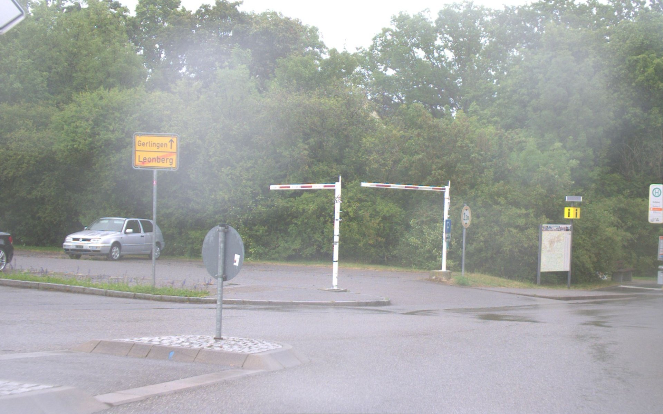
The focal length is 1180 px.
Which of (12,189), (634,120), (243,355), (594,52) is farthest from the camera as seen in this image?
(594,52)

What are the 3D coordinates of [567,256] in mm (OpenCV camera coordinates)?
(7722, 1711, 38275)

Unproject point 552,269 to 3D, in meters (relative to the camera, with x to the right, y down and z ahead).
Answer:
(7.40, 2.21, 39.24)

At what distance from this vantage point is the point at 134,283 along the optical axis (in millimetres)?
22033

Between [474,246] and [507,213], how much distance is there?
9.48 feet

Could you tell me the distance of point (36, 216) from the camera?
45.5 metres

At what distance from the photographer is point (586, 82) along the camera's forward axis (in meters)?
57.0

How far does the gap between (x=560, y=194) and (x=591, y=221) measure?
6.02 ft

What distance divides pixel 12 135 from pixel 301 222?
12327mm

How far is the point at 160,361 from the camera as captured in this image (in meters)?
10.7

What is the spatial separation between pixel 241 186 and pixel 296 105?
3.39 m

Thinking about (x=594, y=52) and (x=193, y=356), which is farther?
(x=594, y=52)

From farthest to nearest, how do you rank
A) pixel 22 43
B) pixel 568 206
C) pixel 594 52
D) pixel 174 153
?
1. pixel 594 52
2. pixel 22 43
3. pixel 568 206
4. pixel 174 153

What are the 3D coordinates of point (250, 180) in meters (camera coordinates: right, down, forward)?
(-2.77, -0.79, 41.46)

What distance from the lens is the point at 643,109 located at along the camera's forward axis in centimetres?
5958

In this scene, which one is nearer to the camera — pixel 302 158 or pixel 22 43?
pixel 302 158

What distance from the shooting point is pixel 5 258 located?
80.2 ft

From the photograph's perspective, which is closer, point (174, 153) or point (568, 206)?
point (174, 153)

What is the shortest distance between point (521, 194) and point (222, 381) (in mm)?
31596

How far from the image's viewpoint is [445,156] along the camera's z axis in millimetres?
41194

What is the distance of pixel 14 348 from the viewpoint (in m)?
11.3

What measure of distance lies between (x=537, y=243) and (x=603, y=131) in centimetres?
1826

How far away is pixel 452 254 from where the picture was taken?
126 feet
